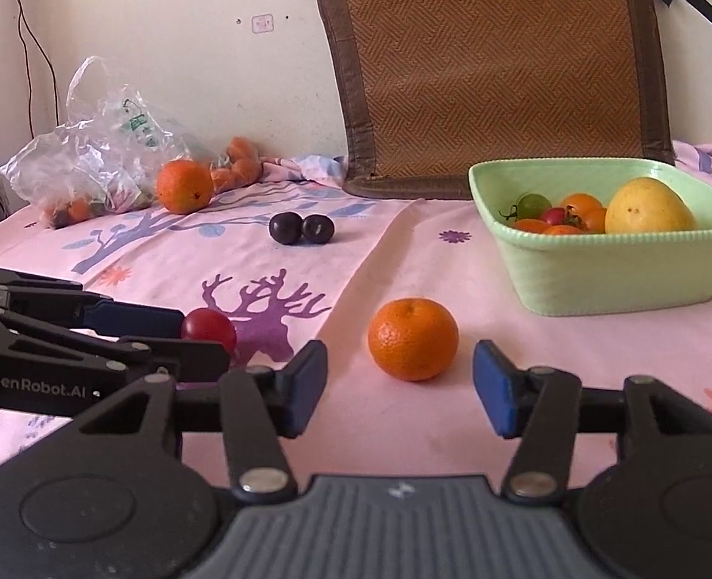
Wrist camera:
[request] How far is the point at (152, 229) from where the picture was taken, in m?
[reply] About 0.450 m.
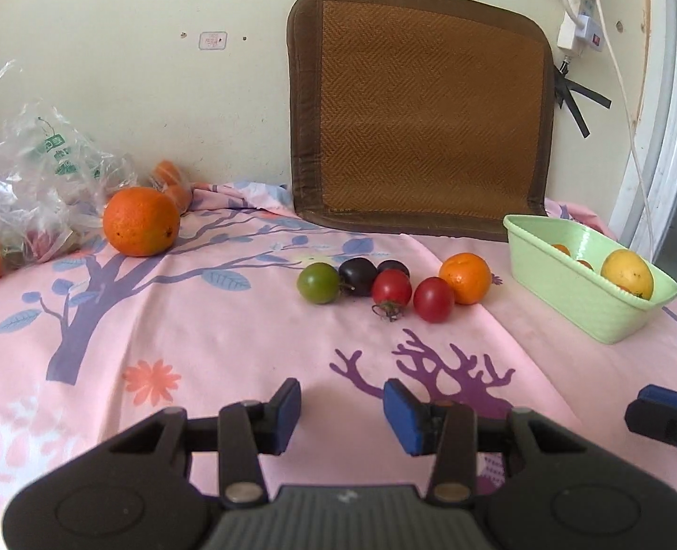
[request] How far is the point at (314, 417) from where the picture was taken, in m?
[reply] About 0.154 m.
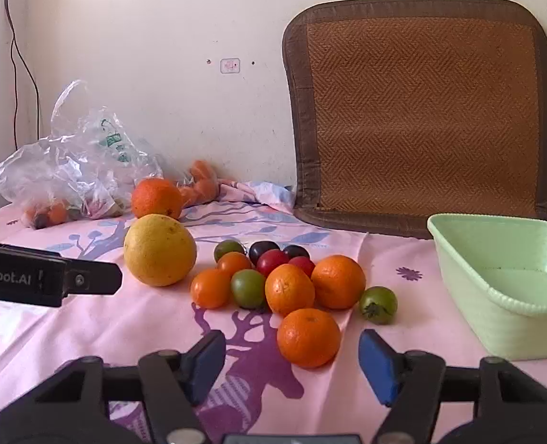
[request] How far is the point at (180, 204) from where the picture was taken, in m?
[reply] About 0.446 m.
